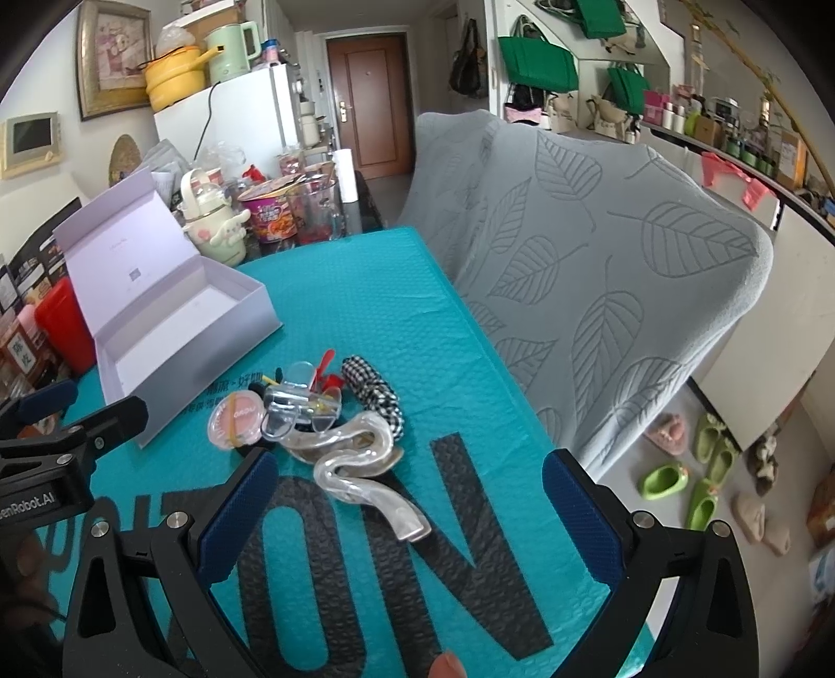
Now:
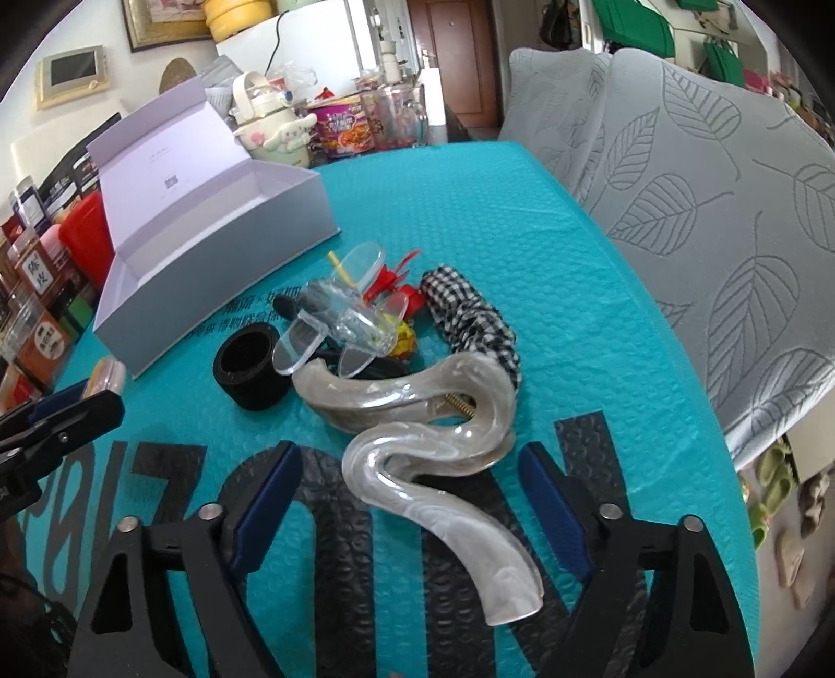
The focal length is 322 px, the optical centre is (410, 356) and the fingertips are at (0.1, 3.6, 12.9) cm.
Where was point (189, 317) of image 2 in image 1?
[182, 400]
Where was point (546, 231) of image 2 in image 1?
[426, 313]
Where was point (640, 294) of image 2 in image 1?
[489, 352]
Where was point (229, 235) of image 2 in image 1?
[204, 339]
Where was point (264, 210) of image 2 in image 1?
[228, 317]
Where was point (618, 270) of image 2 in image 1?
[475, 336]
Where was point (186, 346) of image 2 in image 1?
[183, 421]
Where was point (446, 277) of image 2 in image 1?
[356, 364]
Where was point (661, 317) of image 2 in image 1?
[504, 365]
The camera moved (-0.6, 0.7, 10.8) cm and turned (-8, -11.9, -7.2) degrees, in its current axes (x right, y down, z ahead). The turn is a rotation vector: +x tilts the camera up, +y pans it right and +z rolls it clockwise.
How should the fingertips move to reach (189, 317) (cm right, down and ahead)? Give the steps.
In image 1: (182, 400)
Lens distortion: too large to triangulate
Depth by eye ≈ 20.5 cm
Right of the camera ≈ -17.0 cm
Down from the camera ≈ -3.0 cm
Offset = (right, down, depth) - fingertips = (-17.0, -3.0, 20.5) - (0.1, 3.6, 12.9) = (-17.1, -6.6, 7.6) cm
Would closing now pinch that exact spot? no
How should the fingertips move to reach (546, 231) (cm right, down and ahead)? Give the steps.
In image 1: (426, 313)
Lens distortion: too large to triangulate
Depth by eye ≈ 20.6 cm
Right of the camera ≈ 9.8 cm
Down from the camera ≈ -9.0 cm
Offset = (right, down, depth) - fingertips = (9.8, -9.0, 20.6) - (0.1, 3.6, 12.9) = (9.7, -12.6, 7.7) cm
Would closing now pinch that exact spot? no
